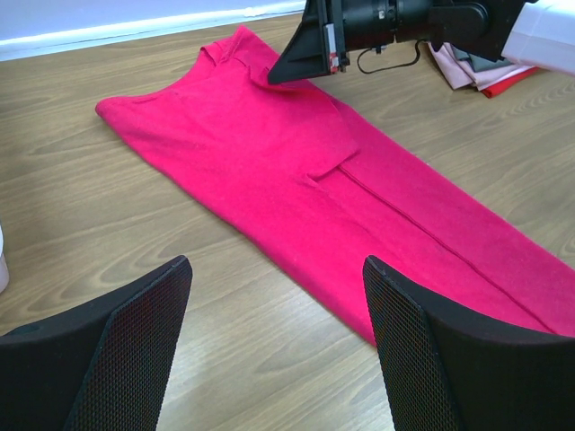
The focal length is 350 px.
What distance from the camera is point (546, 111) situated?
58.3cm

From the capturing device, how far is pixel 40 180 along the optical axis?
371 mm

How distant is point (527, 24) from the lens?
0.996ft

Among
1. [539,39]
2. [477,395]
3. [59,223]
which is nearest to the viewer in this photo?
[477,395]

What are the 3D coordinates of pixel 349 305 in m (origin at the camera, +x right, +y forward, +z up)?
(0.061, 0.365, -0.089)

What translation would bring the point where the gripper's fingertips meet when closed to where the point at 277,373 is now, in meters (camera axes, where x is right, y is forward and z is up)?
(-0.006, 0.184, -0.128)

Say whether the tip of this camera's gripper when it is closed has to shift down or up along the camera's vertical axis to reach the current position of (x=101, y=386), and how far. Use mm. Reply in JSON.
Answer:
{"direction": "down", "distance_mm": 20}

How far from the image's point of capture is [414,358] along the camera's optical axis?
3.59 inches

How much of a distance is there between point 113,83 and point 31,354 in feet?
1.53

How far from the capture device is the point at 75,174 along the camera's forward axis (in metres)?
0.38

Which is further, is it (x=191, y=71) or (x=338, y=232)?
(x=191, y=71)

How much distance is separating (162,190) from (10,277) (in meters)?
0.16

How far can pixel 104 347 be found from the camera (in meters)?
0.08

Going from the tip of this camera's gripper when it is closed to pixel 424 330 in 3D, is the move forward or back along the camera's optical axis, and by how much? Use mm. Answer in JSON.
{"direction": "back", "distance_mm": 65}

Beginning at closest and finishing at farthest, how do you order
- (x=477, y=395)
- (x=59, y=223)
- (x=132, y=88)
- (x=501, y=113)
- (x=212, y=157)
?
1. (x=477, y=395)
2. (x=59, y=223)
3. (x=212, y=157)
4. (x=132, y=88)
5. (x=501, y=113)

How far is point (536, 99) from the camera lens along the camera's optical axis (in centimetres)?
59.2

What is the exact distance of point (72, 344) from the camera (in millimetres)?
71

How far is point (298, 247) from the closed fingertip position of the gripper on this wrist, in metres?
0.23

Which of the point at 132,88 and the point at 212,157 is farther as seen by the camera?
the point at 132,88

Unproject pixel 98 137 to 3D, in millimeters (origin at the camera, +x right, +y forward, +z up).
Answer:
(-222, 405, 95)

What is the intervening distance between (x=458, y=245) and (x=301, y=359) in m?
0.24

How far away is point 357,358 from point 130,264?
9.71 inches

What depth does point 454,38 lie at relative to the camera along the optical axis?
34.2 centimetres

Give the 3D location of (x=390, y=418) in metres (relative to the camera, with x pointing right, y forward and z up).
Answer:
(0.096, 0.334, -0.191)

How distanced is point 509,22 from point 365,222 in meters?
0.23

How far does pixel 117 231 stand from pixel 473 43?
0.40 meters
